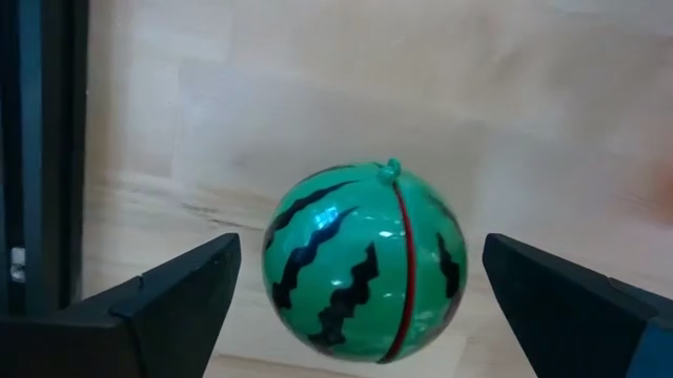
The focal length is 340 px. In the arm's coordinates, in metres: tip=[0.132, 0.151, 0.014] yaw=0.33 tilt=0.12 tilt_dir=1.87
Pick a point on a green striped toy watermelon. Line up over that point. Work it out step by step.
Green striped toy watermelon: at (362, 261)
Spot straight below the gripper: (370, 251)
Error right in the picture ≈ -0.004 m
Error up in the picture ≈ 0.008 m, ignoring height (the point only appears below the landing spot because of the viewpoint)
Picture right, in the arm's axes = (cos(yaw), sin(yaw)) = (cos(0.33), sin(0.33)) = (0.946, 0.324)
Picture up, in the arm's axes = (-sin(yaw), cos(yaw)) = (-0.324, 0.946)
Move = error right × picture right + error up × picture up = -0.004 × (0.946, 0.324) + 0.008 × (-0.324, 0.946) = (-0.006, 0.006) m
Goal = tip + move = (0.132, 0.151) + (-0.006, 0.006) = (0.126, 0.157) m
Length of the move = √((-0.006)² + 0.006²) = 0.008 m
Lined up before the move (within 0.02 m)? 0.008 < 0.02, so yes
